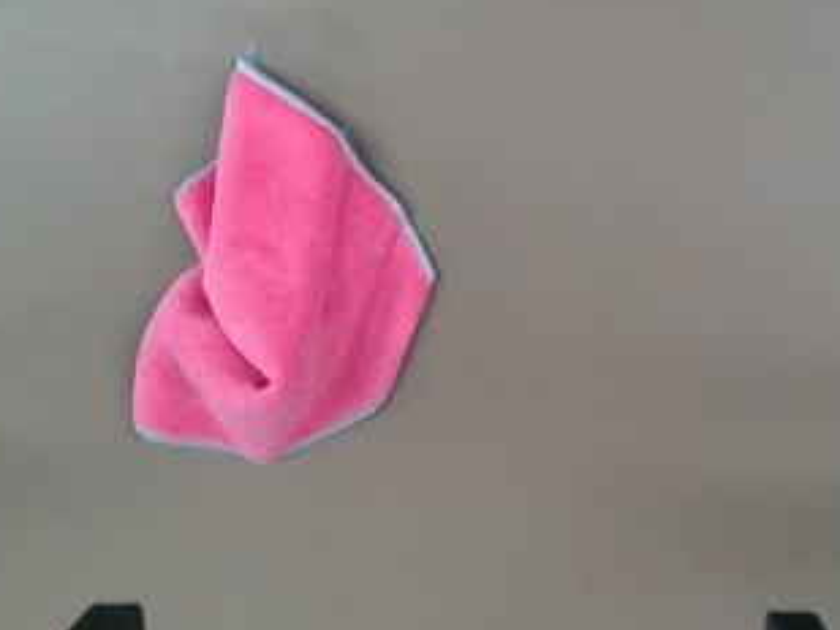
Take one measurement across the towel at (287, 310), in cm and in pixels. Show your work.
True size ≈ 18.4 cm
Edge pixels: (252, 460), (331, 122)
Apparent size = √((331 − 252)² + (460 − 122)²) = 347 px
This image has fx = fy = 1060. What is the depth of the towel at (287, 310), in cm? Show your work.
Depth = focal length × true size / apparent size = 1060 × 18.4 / 347 = 56.2 cm
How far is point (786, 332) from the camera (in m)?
0.57
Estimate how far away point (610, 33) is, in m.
0.55
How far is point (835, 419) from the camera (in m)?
0.58
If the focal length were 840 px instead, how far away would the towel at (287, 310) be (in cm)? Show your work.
Depth = focal length × true size / apparent size = 840 × 18.4 / 347 = 44.5 cm
